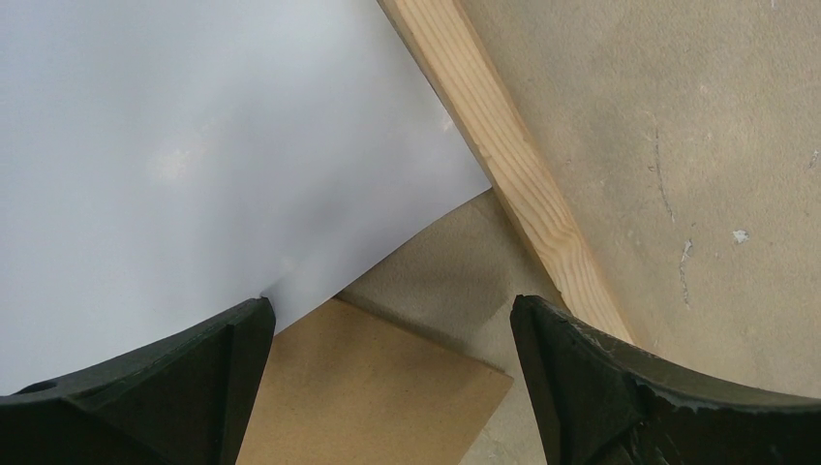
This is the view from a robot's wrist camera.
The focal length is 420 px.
distance from camera to the white sheet @ <234, 150>? Answer in cm. Digits only.
14
Are my fingertips within 3 centimeters of the brown backing board @ <372, 397>? (yes/no)
no
Can you confirm the jaws are lined up with the white sheet @ <234, 150> to within 2.9 centimeters? (yes/no)
no
